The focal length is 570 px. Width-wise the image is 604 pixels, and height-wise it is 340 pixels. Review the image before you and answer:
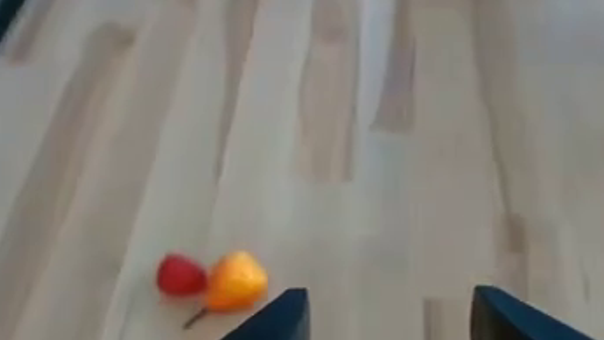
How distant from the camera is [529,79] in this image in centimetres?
44.0

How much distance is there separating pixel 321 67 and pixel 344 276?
0.597ft

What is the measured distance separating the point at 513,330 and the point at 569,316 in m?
0.270

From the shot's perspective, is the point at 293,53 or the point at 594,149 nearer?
the point at 594,149

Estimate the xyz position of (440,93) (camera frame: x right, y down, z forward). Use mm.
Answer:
(105, -57, 430)

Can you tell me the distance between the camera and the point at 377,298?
12.70 inches

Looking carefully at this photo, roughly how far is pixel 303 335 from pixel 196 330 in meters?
0.236

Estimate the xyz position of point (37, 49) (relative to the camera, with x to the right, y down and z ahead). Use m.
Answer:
(-0.199, -0.090, 0.459)

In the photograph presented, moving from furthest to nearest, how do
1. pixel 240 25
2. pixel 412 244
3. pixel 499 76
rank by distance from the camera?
pixel 240 25, pixel 499 76, pixel 412 244

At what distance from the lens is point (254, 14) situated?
488 millimetres

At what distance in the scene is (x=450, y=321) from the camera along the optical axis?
0.313m

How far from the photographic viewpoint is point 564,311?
1.036 feet

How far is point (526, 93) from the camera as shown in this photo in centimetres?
43.0

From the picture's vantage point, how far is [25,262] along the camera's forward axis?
1.119 feet

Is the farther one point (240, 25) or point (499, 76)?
point (240, 25)

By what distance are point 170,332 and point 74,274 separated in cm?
6.9

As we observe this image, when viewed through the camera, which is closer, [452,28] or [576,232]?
[576,232]

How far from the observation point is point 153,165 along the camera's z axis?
386 mm

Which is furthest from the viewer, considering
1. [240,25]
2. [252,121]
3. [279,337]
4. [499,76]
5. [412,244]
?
[240,25]

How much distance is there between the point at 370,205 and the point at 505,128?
12.3 centimetres

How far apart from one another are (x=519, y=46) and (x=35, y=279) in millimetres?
390

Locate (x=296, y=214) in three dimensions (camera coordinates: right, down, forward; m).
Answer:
(-0.003, 0.028, 0.360)

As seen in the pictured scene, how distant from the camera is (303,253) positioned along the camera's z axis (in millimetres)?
342
